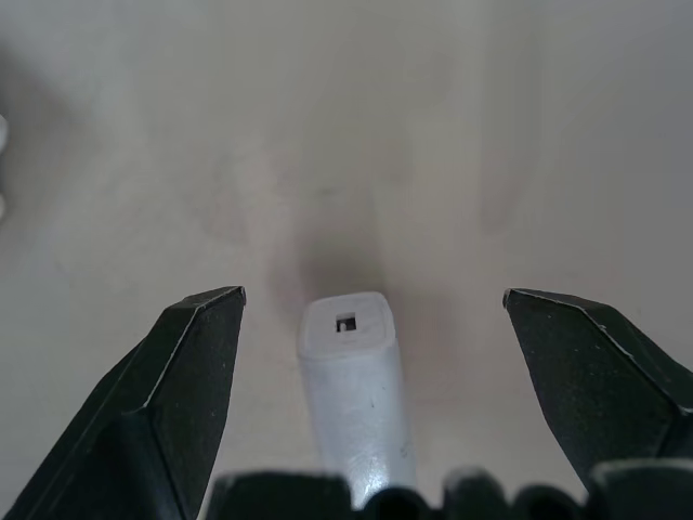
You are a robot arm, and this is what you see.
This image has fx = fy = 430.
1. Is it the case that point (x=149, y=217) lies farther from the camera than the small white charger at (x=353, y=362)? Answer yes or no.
yes
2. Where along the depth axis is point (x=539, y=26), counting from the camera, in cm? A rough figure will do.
Point (x=539, y=26) has a depth from the camera of 10 centimetres.
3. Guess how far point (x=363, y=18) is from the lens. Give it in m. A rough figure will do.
Looking through the camera, point (x=363, y=18) is about 0.10 metres away.
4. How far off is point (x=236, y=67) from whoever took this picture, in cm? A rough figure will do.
Along the camera's viewing axis, point (x=236, y=67) is 10 centimetres out.
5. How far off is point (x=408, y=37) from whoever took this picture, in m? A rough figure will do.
The distance between the lens and point (x=408, y=37) is 0.10 metres.
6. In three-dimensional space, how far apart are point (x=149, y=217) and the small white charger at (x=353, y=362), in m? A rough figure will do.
Between point (x=149, y=217) and the small white charger at (x=353, y=362), the distance is 0.07 metres.
